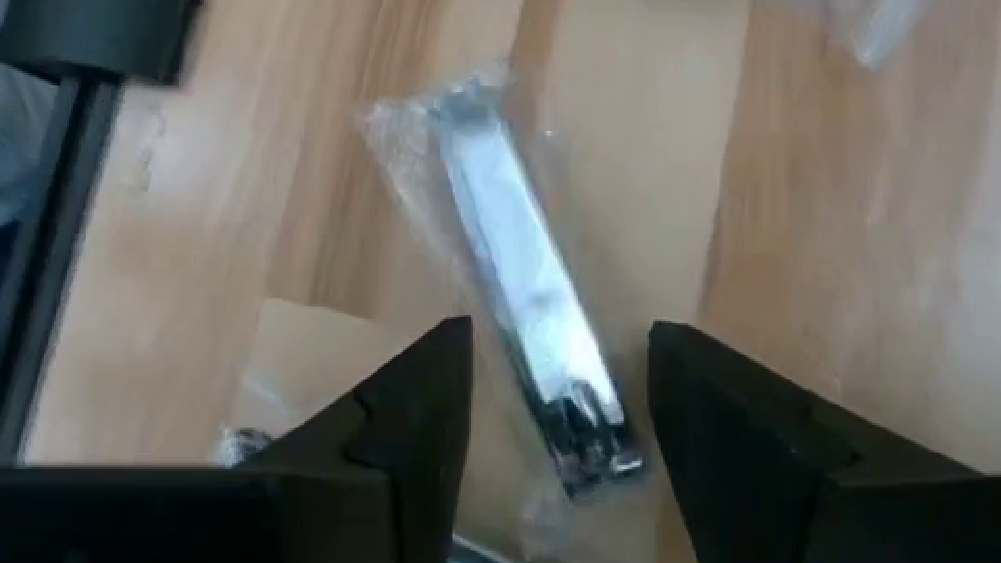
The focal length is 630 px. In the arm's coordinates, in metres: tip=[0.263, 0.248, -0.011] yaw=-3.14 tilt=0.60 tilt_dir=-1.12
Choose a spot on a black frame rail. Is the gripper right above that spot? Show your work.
Black frame rail: pixel (70, 231)
Spot straight below the gripper: (564, 339)
Gap right in the picture ≈ -0.121 m
Gap up in the picture ≈ 0.025 m
Picture right, in the arm's axes = (cos(yaw), sin(yaw)) = (cos(-3.14), sin(-3.14)) = (-1.000, -0.002)
Picture up, in the arm's axes = (-sin(yaw), cos(yaw)) = (0.002, -1.000)
Move = gap right × picture right + gap up × picture up = -0.121 × (-1.000, -0.002) + 0.025 × (0.002, -1.000) = (0.121, -0.025) m
New position = tip + move = (0.263, 0.248) + (0.121, -0.025) = (0.384, 0.223) m
Length of the move = √(0.121² + (-0.025)²) = 0.124 m
Lined up (within 0.02 m)? 0.124 ≥ 0.02, so no
